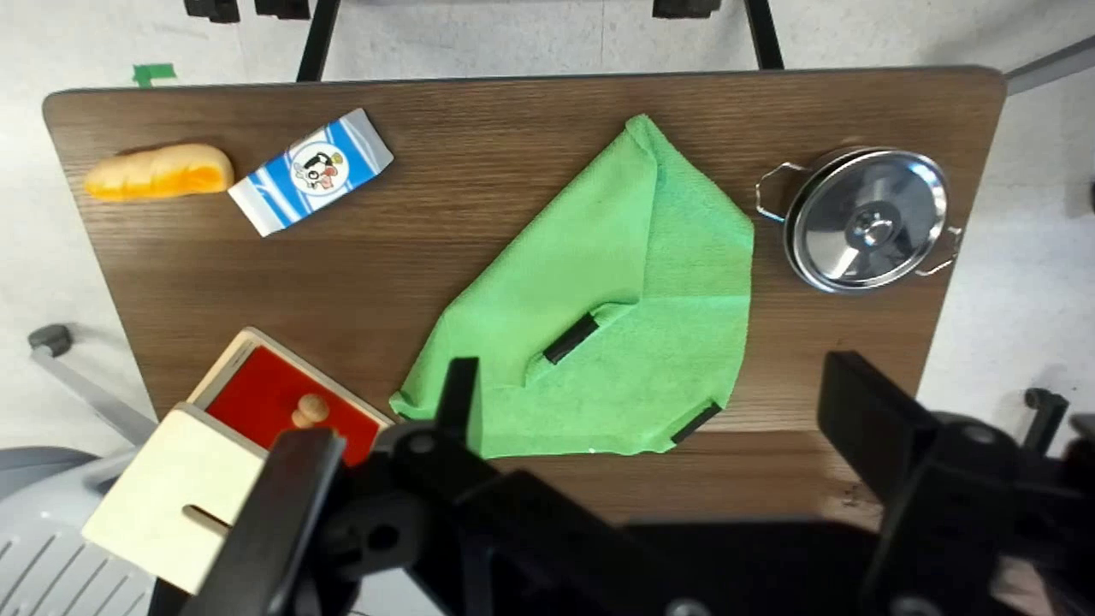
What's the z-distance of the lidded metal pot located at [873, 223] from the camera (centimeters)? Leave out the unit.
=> 41.0
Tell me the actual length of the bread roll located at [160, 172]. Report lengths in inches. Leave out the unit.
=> 4.0
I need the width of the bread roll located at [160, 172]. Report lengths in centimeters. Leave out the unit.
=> 3.3
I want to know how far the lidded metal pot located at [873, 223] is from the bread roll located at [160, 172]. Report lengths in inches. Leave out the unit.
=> 18.5
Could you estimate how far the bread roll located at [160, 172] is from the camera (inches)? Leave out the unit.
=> 16.4
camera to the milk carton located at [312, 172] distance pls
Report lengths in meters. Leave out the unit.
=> 0.394
